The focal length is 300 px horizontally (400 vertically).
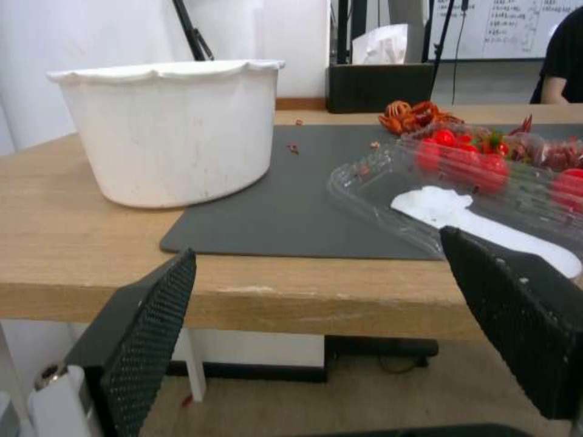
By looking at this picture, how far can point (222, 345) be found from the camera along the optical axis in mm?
1098

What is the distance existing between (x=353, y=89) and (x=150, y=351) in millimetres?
640

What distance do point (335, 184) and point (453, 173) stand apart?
115 millimetres

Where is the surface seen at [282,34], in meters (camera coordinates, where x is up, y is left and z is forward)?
(0.344, 0.026, 0.718)

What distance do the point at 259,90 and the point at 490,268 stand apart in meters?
0.225

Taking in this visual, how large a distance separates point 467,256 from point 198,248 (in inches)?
6.77

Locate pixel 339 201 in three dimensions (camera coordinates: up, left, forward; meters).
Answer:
(0.014, -0.041, 0.266)

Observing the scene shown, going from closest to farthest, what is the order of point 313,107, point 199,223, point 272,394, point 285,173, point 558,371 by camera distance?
1. point 558,371
2. point 199,223
3. point 285,173
4. point 313,107
5. point 272,394

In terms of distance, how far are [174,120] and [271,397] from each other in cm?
100.9

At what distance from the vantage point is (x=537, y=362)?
0.248ft

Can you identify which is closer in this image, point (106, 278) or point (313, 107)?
point (106, 278)

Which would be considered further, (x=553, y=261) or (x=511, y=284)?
(x=553, y=261)

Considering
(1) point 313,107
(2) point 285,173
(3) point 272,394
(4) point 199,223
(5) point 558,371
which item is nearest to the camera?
(5) point 558,371

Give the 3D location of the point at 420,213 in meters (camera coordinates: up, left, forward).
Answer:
(0.005, -0.101, 0.236)

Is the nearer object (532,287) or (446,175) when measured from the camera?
(532,287)

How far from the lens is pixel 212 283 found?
18.5 cm

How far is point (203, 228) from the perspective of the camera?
0.239 metres

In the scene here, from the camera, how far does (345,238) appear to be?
219 millimetres

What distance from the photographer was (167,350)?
9.6 cm

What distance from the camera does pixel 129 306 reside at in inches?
3.26

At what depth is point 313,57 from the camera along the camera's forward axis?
2.382 feet

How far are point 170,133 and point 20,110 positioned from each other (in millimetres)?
957

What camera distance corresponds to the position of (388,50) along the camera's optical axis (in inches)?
26.03
